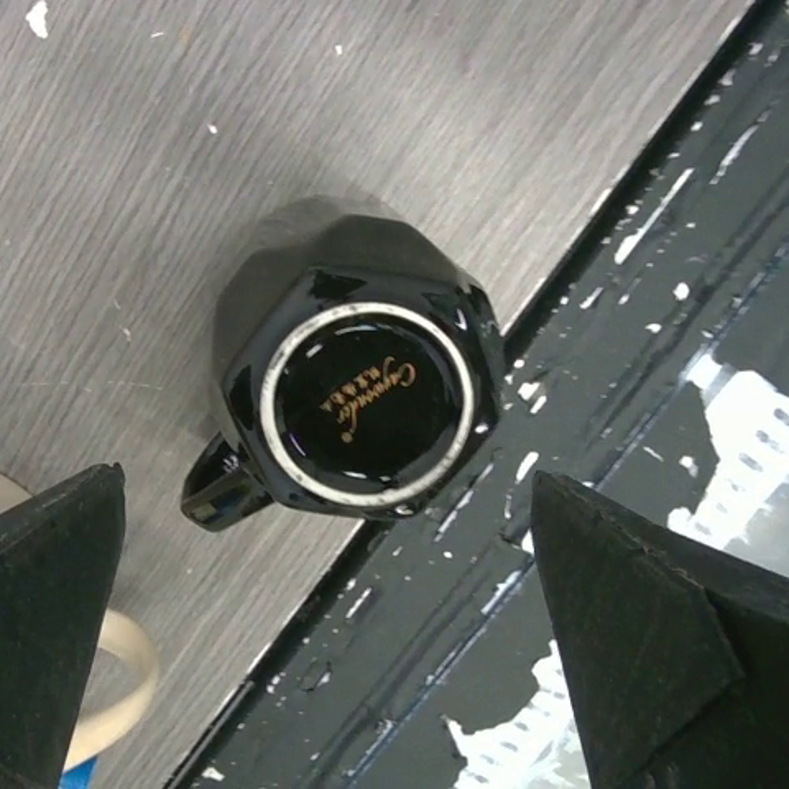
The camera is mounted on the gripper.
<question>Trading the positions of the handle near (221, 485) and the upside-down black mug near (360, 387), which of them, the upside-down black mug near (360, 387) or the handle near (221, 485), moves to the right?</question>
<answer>the handle</answer>
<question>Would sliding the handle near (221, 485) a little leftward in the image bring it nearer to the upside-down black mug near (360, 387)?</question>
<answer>no</answer>
